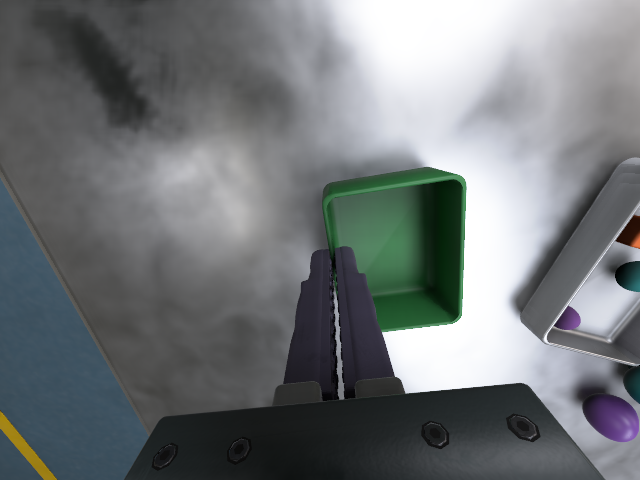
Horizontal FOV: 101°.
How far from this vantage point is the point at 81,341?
1.389m

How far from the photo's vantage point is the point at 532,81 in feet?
0.538

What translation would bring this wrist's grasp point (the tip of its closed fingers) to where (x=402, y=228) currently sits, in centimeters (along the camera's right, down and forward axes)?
(5.3, -2.1, 2.8)

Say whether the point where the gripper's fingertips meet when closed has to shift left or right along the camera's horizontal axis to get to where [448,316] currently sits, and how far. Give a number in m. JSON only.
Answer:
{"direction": "right", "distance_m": 0.079}

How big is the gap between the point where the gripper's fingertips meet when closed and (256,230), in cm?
7.0

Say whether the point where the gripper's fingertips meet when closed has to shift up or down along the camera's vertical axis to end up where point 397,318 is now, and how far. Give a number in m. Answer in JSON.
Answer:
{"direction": "down", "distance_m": 0.043}

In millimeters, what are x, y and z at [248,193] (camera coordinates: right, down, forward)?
(-52, -34, 192)

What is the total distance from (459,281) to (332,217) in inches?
3.66

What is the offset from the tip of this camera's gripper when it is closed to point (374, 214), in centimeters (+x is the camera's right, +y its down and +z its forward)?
(3.1, -3.1, 2.4)

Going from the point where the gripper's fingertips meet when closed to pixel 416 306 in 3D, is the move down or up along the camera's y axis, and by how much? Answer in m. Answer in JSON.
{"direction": "down", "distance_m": 0.037}

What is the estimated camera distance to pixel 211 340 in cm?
24.0

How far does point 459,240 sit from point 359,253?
71 mm

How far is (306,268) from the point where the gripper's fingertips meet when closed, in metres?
0.050

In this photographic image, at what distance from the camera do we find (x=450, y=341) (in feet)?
0.771

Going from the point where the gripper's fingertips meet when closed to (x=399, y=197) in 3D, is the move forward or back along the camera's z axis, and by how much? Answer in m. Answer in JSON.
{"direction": "forward", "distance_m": 0.020}

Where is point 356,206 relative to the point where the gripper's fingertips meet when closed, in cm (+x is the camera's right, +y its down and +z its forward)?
(1.8, -3.7, 2.3)

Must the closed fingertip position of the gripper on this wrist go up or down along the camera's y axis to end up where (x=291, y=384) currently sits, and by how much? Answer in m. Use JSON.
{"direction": "down", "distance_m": 0.027}

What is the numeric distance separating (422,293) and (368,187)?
0.110m

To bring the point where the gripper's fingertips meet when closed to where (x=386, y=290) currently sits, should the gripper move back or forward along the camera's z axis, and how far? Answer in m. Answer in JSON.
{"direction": "forward", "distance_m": 0.047}

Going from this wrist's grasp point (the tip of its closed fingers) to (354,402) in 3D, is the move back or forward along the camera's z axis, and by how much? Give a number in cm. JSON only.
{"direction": "back", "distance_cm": 11.2}
